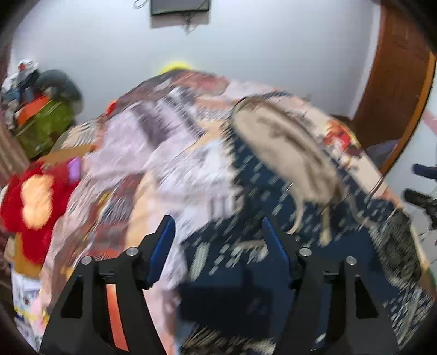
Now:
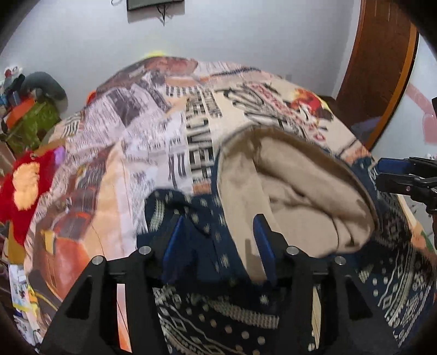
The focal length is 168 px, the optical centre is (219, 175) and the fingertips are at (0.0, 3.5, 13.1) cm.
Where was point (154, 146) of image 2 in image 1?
[194, 185]
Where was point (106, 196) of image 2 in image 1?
[136, 235]
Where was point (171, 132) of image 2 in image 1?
[213, 170]
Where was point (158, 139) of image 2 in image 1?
[198, 178]
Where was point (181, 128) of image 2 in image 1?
[223, 166]
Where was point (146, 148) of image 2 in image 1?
[184, 186]
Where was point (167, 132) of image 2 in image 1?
[207, 169]
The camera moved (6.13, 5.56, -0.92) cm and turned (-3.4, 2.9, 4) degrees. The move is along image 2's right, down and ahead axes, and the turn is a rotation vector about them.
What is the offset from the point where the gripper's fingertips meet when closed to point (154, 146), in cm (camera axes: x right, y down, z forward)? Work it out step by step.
Same point in image 1: (194, 185)
Lens distortion: too large to triangulate
Depth ~ 28.1 cm
Right of the camera ~ -11.6 cm
Down from the camera ~ -5.3 cm
Offset = (right, down, depth) - fingertips = (-11.6, -5.3, 28.1) - (0.0, 3.5, 13.1) = (-11.6, -8.8, 15.0) cm
If I closed now, would that point be between the fingertips? no
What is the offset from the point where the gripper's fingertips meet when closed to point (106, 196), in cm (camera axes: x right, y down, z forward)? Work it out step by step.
Same point in image 1: (136, 235)
Lens distortion: too large to triangulate
Depth ~ 24.7 cm
Right of the camera ~ -19.9 cm
Down from the camera ~ 3.6 cm
Offset = (right, down, depth) - fingertips = (-19.9, 3.6, 24.7) - (0.0, 3.5, 13.1) = (-19.9, 0.1, 11.6) cm
If I closed now, would that point be between the fingertips? no
